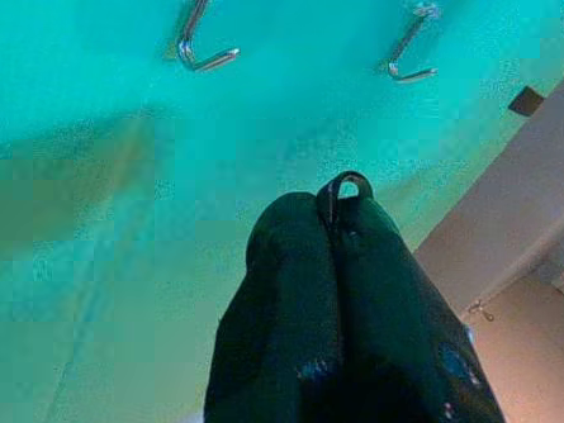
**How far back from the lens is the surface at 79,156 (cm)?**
12.7 centimetres

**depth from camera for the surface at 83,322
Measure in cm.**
19.0 centimetres

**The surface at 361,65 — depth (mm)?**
185 millimetres

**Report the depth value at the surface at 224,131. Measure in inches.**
6.4 inches

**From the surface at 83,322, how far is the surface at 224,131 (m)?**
0.090 metres

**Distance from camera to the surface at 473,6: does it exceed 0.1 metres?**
Yes

